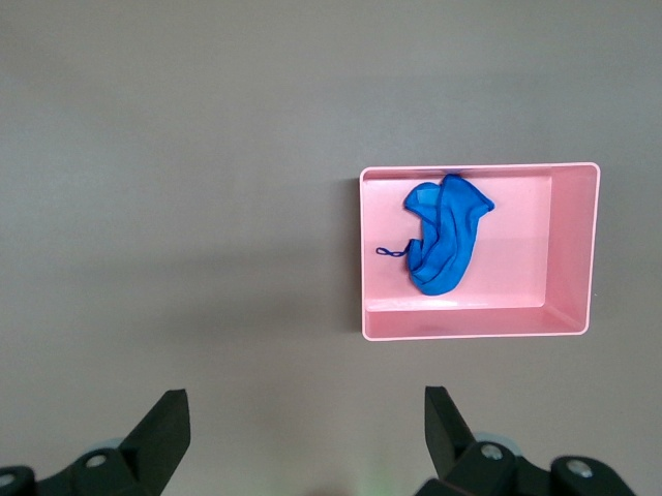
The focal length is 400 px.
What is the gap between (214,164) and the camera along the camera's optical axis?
62.2cm

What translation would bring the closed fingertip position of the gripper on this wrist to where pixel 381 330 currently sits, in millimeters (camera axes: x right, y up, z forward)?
(81, -60, 429)

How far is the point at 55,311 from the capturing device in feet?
2.177

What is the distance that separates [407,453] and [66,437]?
603mm

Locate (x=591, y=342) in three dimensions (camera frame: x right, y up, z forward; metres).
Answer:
(0.434, -0.157, 0.668)

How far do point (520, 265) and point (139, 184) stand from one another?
0.624 metres

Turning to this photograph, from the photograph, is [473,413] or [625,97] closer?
[625,97]

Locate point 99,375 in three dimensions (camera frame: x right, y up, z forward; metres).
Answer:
(-0.402, -0.217, 0.682)

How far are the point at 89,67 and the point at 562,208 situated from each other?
0.746m

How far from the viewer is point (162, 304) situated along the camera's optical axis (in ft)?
2.166

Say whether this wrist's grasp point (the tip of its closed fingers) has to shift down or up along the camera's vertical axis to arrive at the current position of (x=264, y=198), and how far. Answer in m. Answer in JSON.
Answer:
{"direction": "up", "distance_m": 0.140}

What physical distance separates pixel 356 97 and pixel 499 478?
585 mm

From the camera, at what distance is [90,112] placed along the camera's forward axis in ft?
2.001

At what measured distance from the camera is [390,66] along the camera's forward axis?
596mm

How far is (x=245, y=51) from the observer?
594 millimetres

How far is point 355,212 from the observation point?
634 millimetres

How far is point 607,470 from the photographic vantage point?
9.6cm

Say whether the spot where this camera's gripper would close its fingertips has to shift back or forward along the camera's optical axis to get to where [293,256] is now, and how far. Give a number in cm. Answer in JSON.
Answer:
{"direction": "forward", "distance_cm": 48.2}

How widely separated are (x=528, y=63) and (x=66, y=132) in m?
0.712

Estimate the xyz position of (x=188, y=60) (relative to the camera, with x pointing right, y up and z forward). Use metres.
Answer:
(-0.217, 0.284, 0.596)

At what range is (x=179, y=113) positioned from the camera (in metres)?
0.609

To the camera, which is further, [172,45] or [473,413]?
[473,413]

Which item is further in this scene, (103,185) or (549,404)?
(549,404)

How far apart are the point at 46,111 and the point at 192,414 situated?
1.791ft

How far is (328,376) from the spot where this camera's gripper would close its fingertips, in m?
0.539
